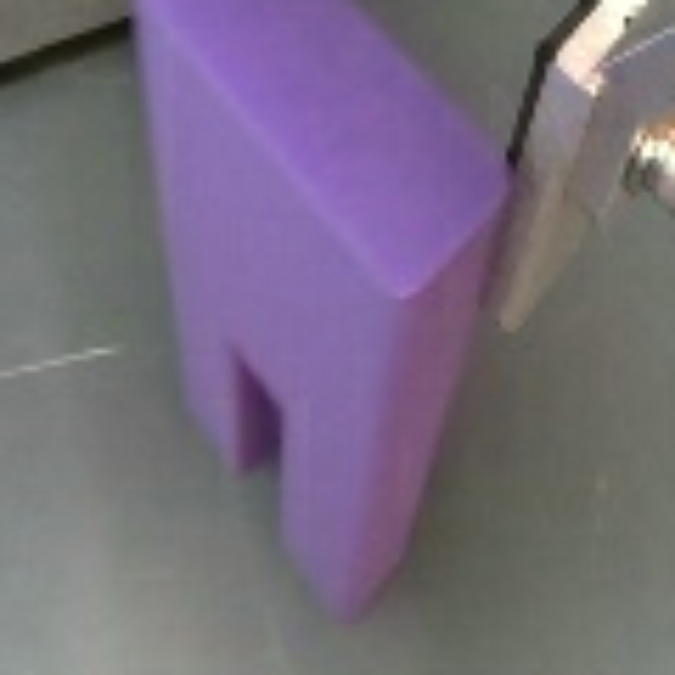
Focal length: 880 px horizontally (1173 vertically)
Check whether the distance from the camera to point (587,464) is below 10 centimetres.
No
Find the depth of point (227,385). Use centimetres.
16.9 centimetres
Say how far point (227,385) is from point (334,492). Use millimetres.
31 millimetres
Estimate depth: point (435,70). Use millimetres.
244 millimetres
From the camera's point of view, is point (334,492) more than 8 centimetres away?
Yes
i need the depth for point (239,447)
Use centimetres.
18.6 centimetres
